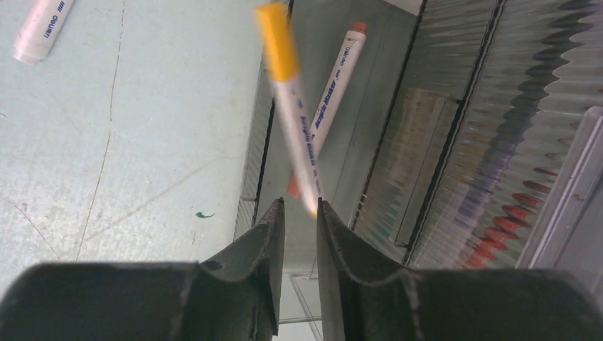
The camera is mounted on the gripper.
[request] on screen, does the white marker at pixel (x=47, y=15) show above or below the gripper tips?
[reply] The white marker at pixel (x=47, y=15) appears above the gripper tips in the photo.
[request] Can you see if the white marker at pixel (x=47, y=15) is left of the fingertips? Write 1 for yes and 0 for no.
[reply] 1
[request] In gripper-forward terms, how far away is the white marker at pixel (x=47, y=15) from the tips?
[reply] I'd say 7.7 centimetres.
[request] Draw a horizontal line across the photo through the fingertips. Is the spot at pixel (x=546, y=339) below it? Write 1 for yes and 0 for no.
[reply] 1.
